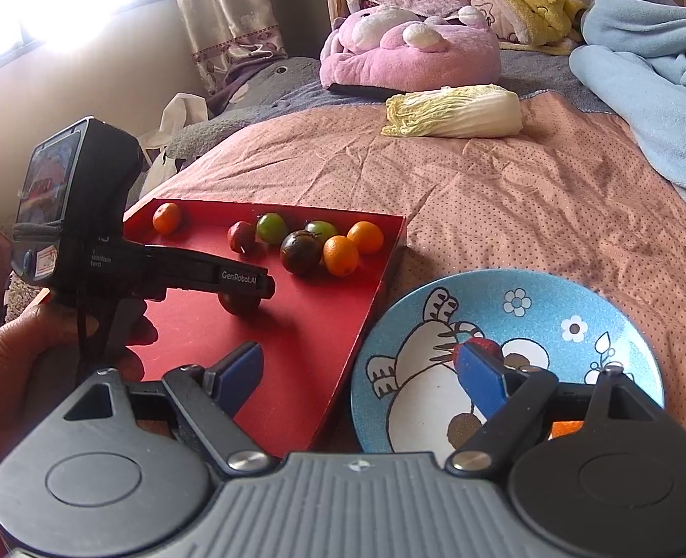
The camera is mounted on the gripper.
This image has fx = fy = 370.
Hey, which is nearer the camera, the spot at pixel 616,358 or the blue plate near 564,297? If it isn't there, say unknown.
spot at pixel 616,358
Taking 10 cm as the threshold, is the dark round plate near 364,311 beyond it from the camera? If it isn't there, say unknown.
unknown
